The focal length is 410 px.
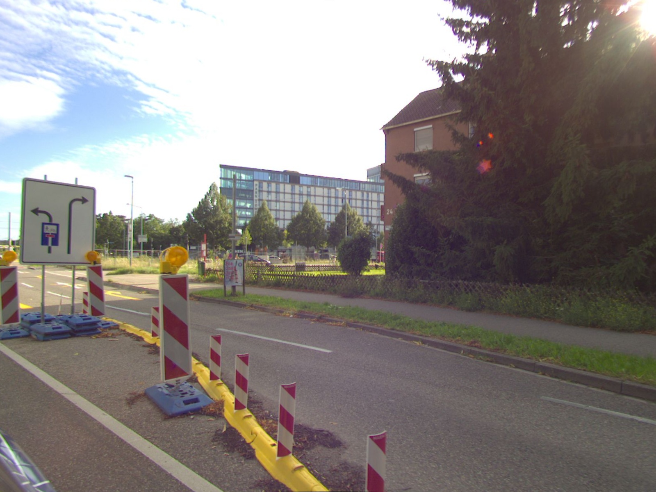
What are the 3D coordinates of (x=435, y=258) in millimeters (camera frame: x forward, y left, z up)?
(15137, -4001, -446)

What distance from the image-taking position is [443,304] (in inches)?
433

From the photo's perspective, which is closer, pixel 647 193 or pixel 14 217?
pixel 14 217

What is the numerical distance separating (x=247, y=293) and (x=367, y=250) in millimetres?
9563

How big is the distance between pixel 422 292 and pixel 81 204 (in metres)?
8.71

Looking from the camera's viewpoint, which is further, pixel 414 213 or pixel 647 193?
pixel 414 213

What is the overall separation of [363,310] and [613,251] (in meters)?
7.21

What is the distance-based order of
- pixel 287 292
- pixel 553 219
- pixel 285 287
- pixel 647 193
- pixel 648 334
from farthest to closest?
pixel 285 287 > pixel 287 292 > pixel 553 219 > pixel 647 193 > pixel 648 334

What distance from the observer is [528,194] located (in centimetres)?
1239

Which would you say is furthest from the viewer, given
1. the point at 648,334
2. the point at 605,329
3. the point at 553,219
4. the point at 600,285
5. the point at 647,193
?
the point at 553,219

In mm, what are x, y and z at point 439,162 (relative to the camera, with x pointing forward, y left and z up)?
(13914, -3797, 2762)

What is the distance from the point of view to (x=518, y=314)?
9253 millimetres

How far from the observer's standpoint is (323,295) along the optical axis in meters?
14.2

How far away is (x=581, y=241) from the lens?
1232 centimetres

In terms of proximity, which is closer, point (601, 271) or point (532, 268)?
point (601, 271)

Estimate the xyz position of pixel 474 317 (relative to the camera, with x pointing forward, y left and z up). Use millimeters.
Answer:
(9282, -3351, -1575)

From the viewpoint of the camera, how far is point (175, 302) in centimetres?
1330

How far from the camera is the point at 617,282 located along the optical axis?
354 inches

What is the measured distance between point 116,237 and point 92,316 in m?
2.48

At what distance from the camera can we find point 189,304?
42.4ft

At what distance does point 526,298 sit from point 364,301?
458 cm

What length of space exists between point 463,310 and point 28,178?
32.4ft

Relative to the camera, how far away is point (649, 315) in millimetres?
7536
